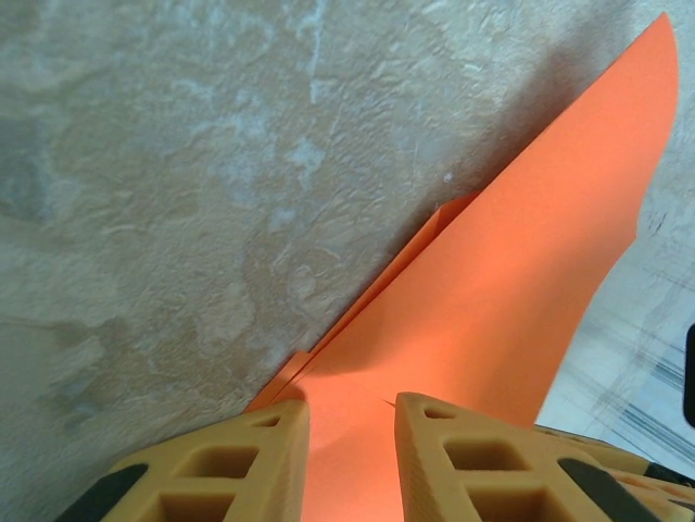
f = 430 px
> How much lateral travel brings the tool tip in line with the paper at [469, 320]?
Right 3.4 centimeters.
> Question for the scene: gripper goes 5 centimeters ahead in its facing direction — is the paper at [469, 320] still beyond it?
No.
